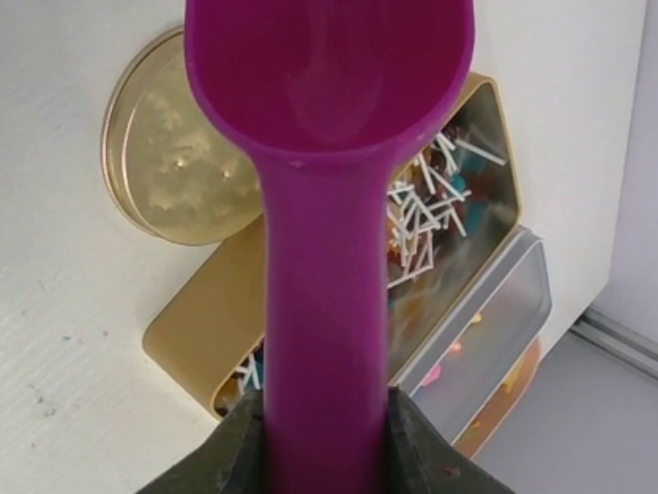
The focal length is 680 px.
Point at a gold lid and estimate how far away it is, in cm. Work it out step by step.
Pixel: (160, 153)
Opposite edges: (125, 70), (213, 243)
Size in pixels = sqrt((213 - 125)**2 + (243 - 70)**2) = 194 px
Actual size ~ 7.6 cm
Depth = focal length * actual size / size in pixels = 680 * 7.6 / 194 = 26.6 cm
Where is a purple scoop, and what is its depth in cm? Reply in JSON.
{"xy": [333, 43], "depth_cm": 12.7}
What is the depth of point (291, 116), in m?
0.124
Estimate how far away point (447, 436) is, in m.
0.445
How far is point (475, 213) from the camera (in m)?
0.389
